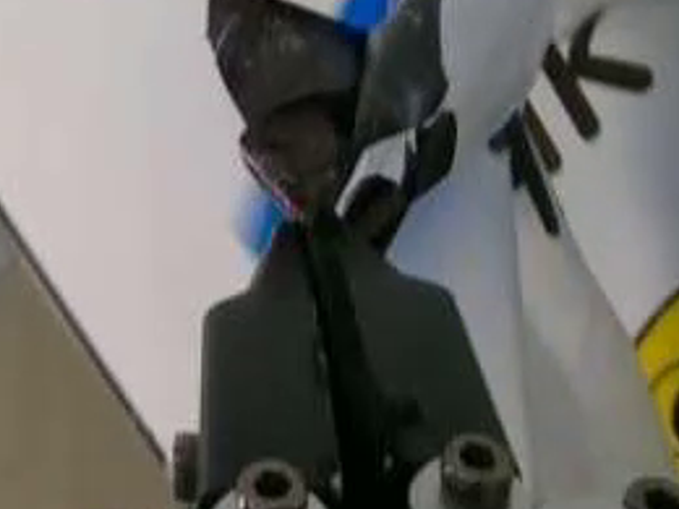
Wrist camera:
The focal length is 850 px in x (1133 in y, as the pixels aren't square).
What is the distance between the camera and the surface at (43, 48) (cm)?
I'd say 72.2 centimetres.
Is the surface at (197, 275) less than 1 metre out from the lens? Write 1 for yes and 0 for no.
1
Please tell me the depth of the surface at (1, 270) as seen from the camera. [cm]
221.7 centimetres or so.
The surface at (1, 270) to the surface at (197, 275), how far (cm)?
My estimate is 169.4 centimetres.
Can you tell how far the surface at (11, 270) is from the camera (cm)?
About 222.5 centimetres.
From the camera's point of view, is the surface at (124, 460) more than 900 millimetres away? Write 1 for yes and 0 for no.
1
